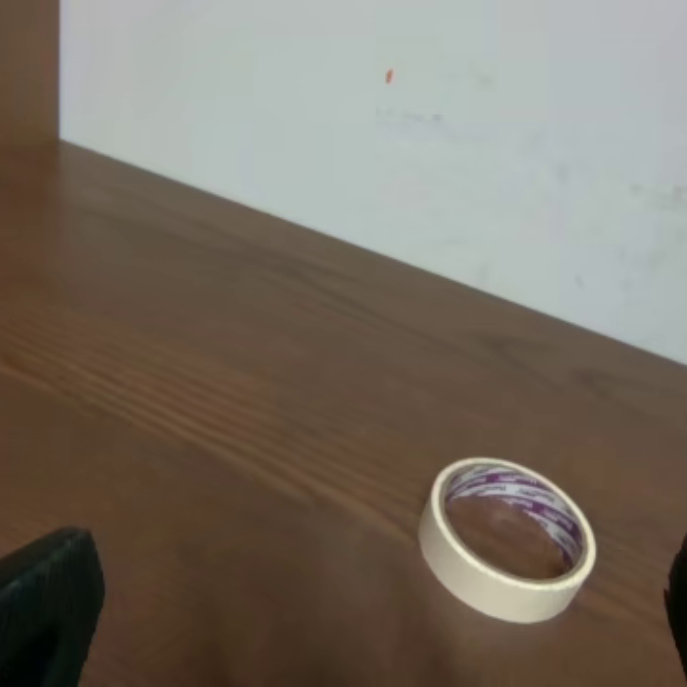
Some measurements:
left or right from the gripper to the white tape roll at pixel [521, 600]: right
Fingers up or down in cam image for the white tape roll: down
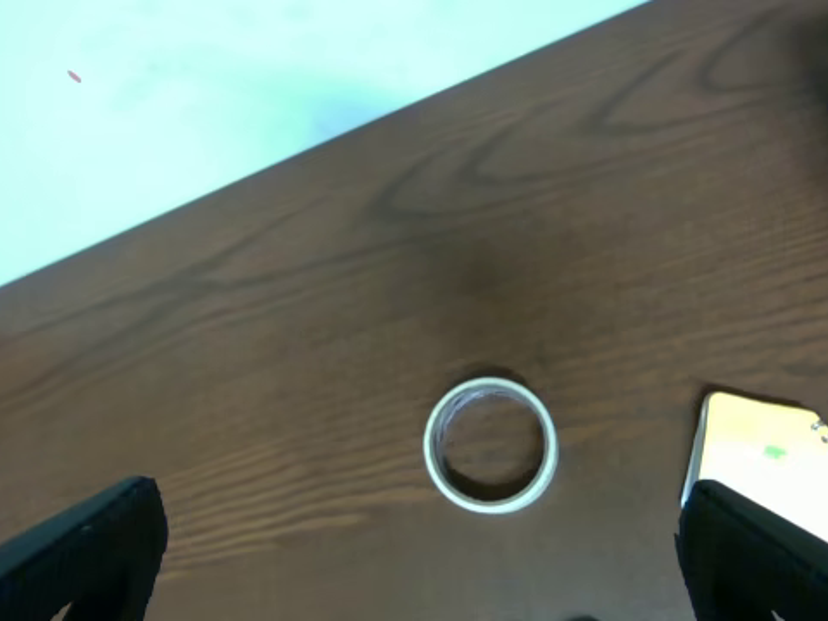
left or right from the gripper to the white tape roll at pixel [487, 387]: right
